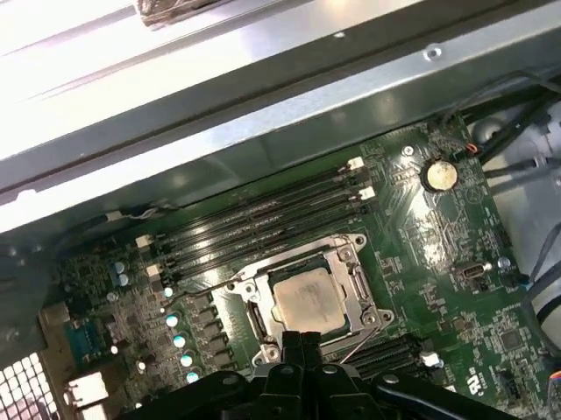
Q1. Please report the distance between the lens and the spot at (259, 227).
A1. The camera is 9.4 in from the spot at (259, 227).

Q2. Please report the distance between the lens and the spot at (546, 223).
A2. The camera is 9.8 in from the spot at (546, 223).

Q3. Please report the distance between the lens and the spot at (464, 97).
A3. The camera is 8.3 in from the spot at (464, 97).

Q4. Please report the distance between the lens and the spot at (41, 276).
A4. The camera is 7.7 in from the spot at (41, 276).

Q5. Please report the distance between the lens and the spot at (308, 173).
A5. The camera is 9.4 in from the spot at (308, 173).

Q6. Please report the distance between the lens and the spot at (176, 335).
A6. The camera is 9.3 in from the spot at (176, 335).

